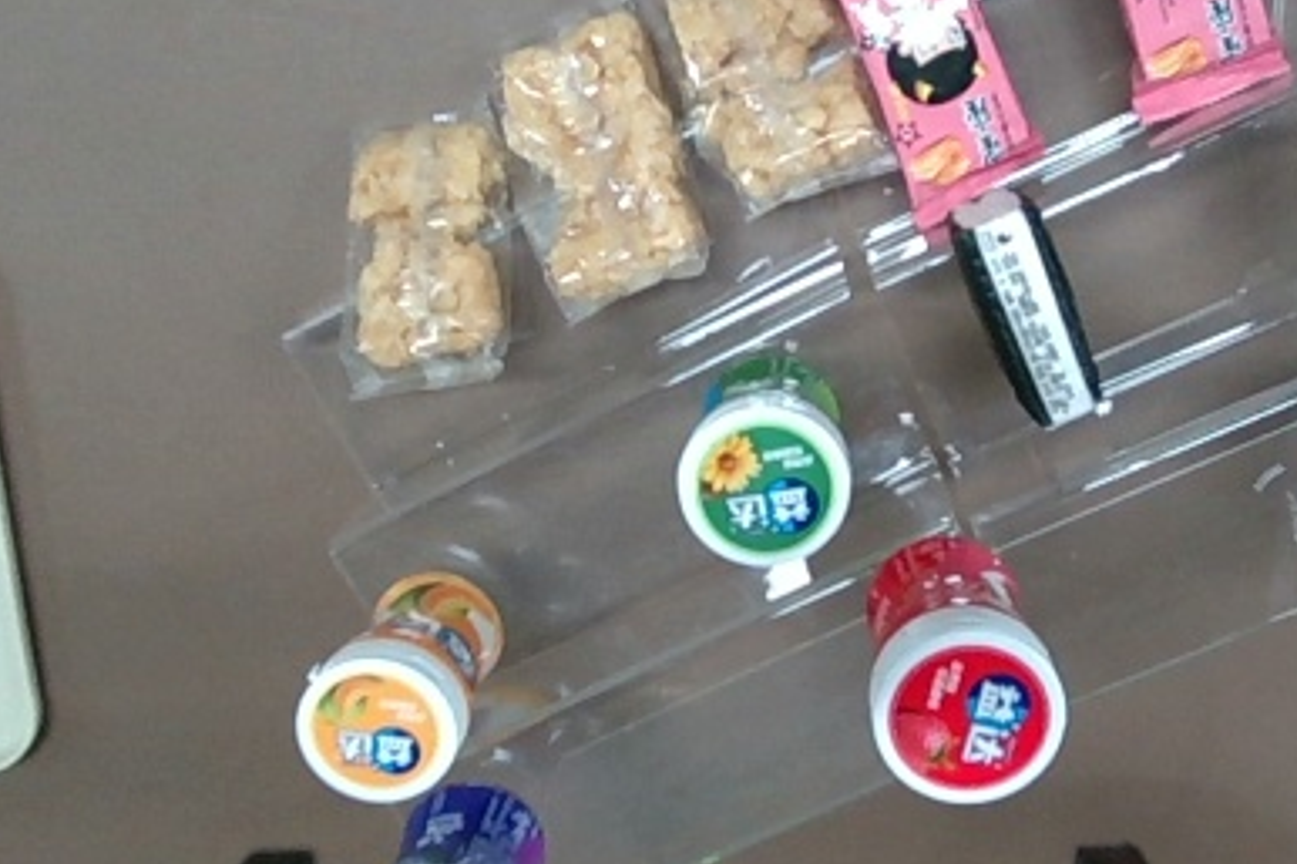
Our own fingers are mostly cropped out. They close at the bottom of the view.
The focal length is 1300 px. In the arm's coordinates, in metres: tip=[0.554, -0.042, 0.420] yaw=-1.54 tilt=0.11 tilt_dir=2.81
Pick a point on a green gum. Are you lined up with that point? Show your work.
Green gum: pixel (767, 475)
Where the gripper would land: (810, 313)
Offset right in the picture ≈ -0.010 m
Offset up in the picture ≈ -0.028 m
Picture right, in the arm's axes = (cos(yaw), sin(yaw)) = (cos(-1.54), sin(-1.54)) = (0.031, -1.000)
Picture up, in the arm's axes = (-sin(yaw), cos(yaw)) = (1.000, 0.031)
Move = offset right × picture right + offset up × picture up = -0.010 × (0.031, -1.000) + (-0.028) × (1.000, 0.031) = (-0.028, 0.009) m
Target = tip + move = (0.554, -0.042) + (-0.028, 0.009) = (0.526, -0.033) m
Distance to move = √((-0.028)² + 0.009²) = 0.029 m
Lined up (within 0.02 m)? 0.029 ≥ 0.02, so no
